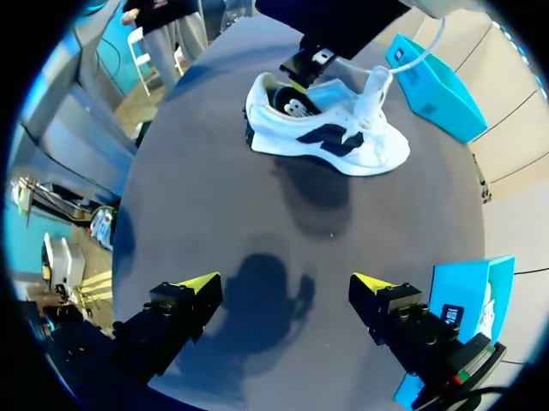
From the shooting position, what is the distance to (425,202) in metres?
0.30

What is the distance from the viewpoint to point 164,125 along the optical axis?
28.6 cm

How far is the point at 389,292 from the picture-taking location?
7.3 centimetres

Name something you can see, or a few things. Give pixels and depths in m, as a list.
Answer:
- sneaker (330,138): 0.232 m

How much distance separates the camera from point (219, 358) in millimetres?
206

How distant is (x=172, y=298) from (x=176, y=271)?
215 mm

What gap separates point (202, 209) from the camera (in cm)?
25.8

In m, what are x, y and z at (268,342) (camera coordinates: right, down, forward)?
(-0.027, 0.202, 0.222)

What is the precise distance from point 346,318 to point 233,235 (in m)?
0.22

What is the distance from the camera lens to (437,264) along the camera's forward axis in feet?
0.89

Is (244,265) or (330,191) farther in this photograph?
(330,191)

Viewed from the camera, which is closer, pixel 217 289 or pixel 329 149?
pixel 217 289

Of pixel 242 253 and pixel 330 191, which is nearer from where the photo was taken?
pixel 242 253

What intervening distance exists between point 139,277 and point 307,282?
0.947 ft

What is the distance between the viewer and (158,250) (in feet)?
0.77

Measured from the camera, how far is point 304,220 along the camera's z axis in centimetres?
26.8

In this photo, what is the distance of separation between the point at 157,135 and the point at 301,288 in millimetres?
397

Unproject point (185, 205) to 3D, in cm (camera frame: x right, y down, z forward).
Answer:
(-16.1, -0.7, 25.6)
